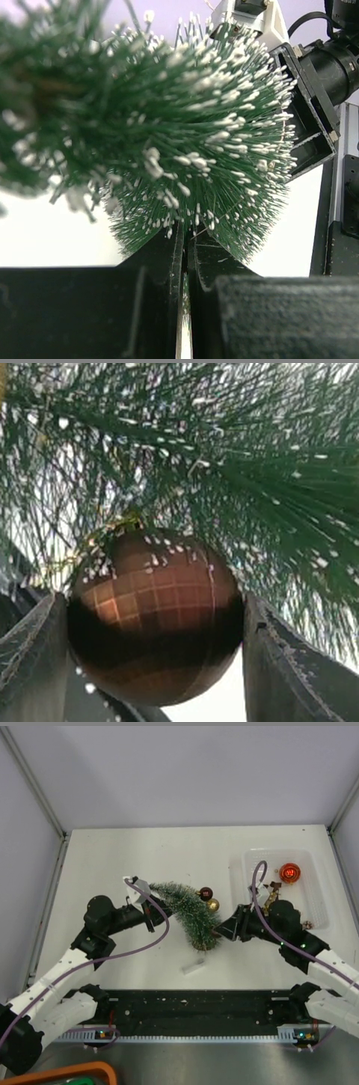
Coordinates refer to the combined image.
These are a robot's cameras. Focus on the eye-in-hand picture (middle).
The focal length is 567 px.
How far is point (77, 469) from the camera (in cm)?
15.8
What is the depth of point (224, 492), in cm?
16.6
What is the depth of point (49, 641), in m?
0.113
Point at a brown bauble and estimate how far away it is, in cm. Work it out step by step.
Pixel: (153, 630)
Edges: (128, 700), (180, 535)
Apparent span = √((180 - 128)² + (700 - 535)²) = 173 px
Real span ≈ 4.3 cm
Distance = focal length × real span / apparent span = 567 × 4.3 / 173 = 14.1 cm
